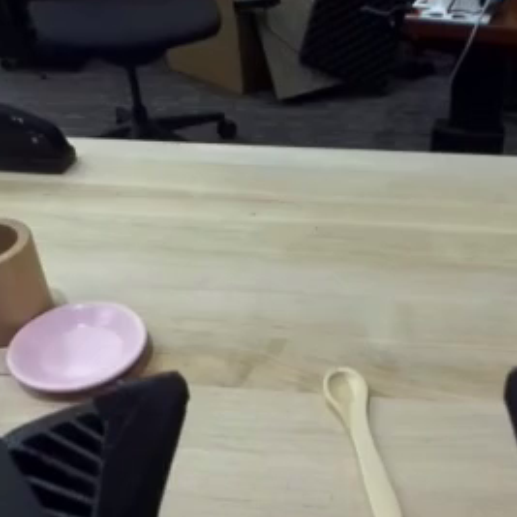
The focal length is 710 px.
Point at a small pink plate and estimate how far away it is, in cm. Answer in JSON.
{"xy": [76, 345], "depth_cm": 42.4}
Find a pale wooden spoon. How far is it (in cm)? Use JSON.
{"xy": [347, 392], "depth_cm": 40.2}
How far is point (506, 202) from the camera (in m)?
0.572
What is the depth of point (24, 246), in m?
0.418
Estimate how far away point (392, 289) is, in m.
0.480
